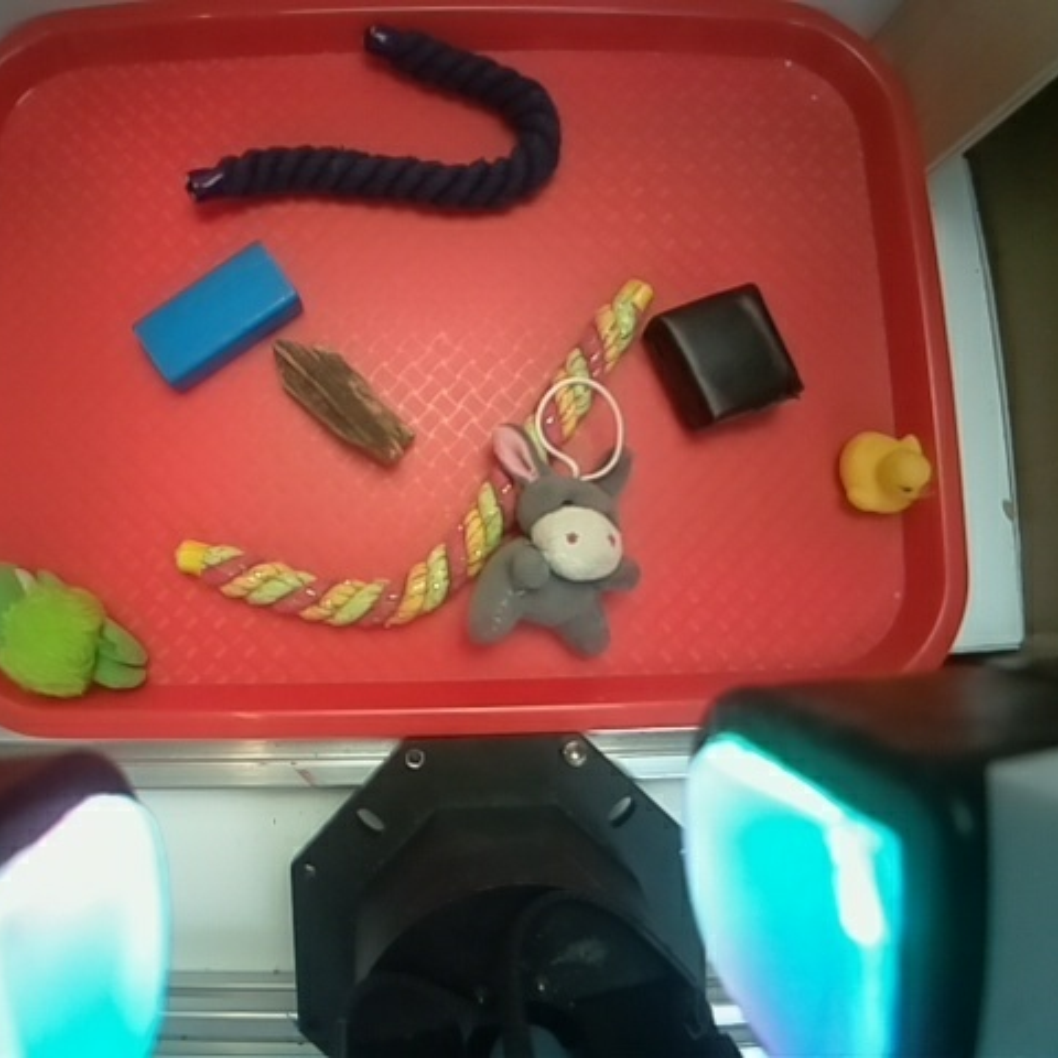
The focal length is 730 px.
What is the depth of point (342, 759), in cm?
28.2
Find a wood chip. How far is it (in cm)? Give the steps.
Position in the image: (344, 400)
Opposite edges: (279, 339), (399, 459)
Apparent size = √((399 - 279)² + (459 - 339)²) = 170 px
Physical size ≈ 6.6 cm
Depth = focal length × physical size / apparent size = 730 × 6.6 / 170 = 28.3 cm
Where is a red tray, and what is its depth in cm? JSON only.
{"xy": [426, 706], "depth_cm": 27.3}
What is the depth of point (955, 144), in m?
0.280
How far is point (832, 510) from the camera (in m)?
0.293
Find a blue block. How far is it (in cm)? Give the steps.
Position in the image: (214, 311)
Opposite edges: (150, 363), (283, 273)
Apparent size = √((283 - 150)² + (363 - 273)²) = 161 px
Physical size ≈ 6.2 cm
Depth = focal length × physical size / apparent size = 730 × 6.2 / 161 = 28.1 cm
